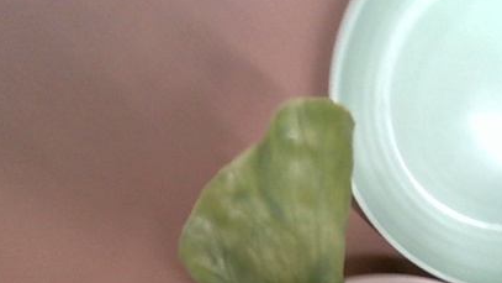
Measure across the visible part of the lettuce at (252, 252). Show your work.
Physical size ≈ 5.2 cm
Opposite edges: (179, 250), (343, 256)
Apparent size = √((343 − 179)² + (256 − 250)²) = 164 px
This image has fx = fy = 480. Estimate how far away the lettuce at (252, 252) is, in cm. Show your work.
Depth = focal length × physical size / apparent size = 480 × 5.2 / 164 = 15.2 cm
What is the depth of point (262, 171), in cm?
14.8
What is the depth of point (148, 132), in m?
0.27
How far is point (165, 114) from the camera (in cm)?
26.3
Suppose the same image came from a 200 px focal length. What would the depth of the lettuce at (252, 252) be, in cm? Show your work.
Depth = focal length × physical size / apparent size = 200 × 5.2 / 164 = 6.3 cm
